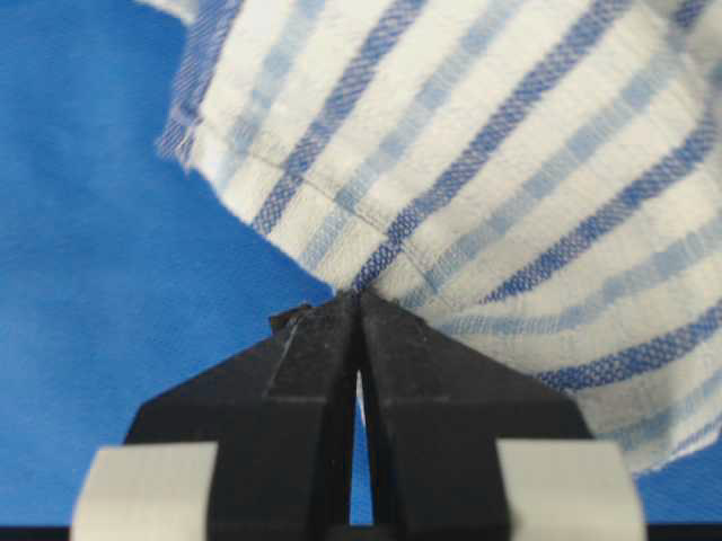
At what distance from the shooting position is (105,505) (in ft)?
0.253

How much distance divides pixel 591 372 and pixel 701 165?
4.2 centimetres

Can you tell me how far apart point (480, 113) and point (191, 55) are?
2.58 inches

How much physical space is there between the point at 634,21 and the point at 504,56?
23 millimetres

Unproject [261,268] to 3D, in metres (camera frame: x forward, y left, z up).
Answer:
(0.174, 0.023, 0.003)

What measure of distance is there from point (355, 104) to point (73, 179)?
0.075m

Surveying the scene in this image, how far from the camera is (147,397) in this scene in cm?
17.6

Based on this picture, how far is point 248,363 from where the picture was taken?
105mm

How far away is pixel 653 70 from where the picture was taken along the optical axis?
12.7 cm

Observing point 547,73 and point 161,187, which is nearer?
point 547,73

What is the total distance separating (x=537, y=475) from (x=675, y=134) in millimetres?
75

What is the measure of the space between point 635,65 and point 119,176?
11.5cm

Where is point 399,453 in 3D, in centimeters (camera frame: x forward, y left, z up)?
(8.2, -0.5, -1.9)

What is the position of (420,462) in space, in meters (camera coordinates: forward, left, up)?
(0.079, -0.007, -0.020)

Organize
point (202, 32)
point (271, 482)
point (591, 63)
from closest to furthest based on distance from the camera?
point (271, 482) < point (591, 63) < point (202, 32)

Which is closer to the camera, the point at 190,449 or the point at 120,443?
the point at 190,449

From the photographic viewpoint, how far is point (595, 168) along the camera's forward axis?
5.14 inches

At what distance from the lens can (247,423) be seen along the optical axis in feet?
0.275

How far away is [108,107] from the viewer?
17.3 cm

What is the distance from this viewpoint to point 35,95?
17.3cm

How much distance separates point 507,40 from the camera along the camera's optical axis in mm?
130

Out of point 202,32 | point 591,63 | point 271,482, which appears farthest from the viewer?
point 202,32
